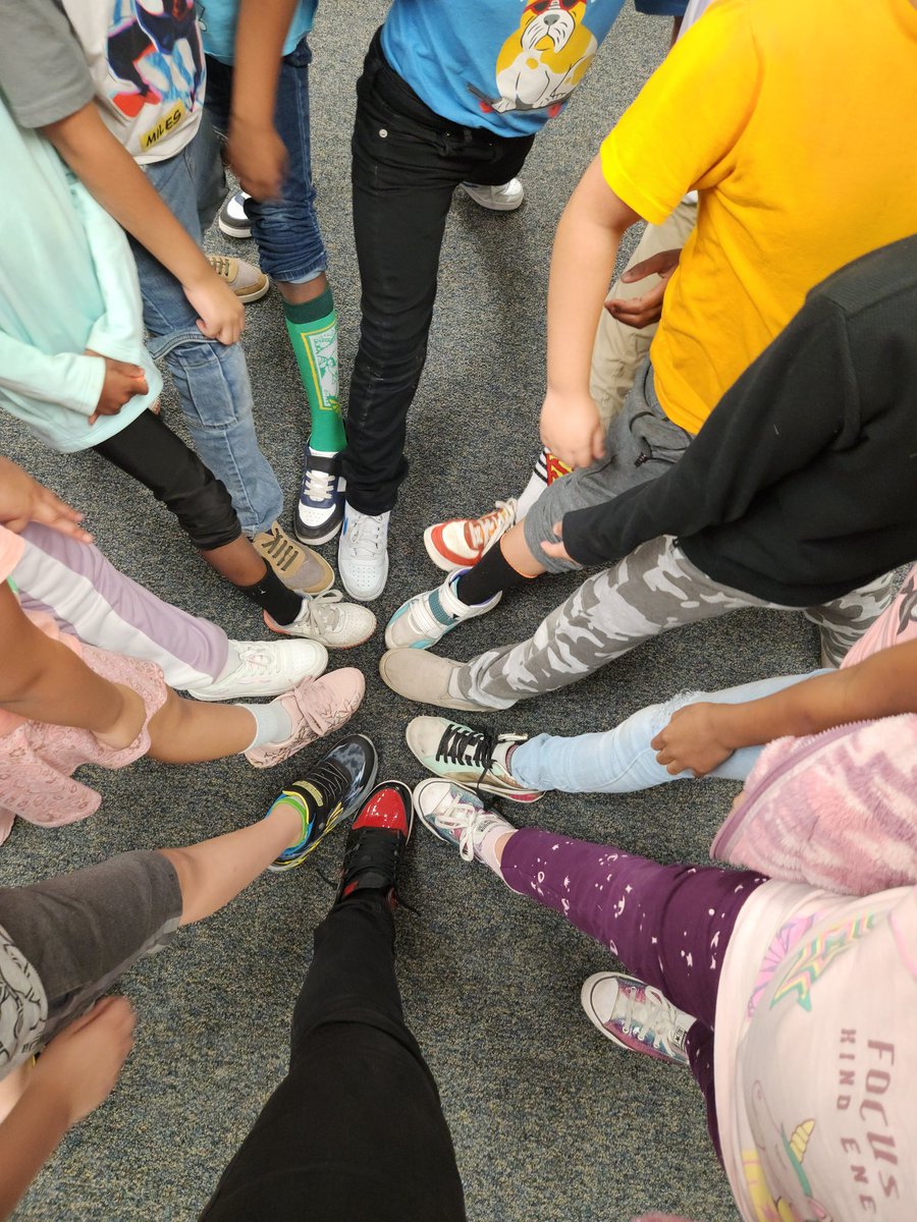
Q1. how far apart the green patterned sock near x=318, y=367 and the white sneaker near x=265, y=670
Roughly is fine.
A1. approx. 0.5 m

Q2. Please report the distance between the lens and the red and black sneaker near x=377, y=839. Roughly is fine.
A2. approx. 1.2 m

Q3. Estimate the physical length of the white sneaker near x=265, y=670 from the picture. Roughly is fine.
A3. approx. 0.2 m

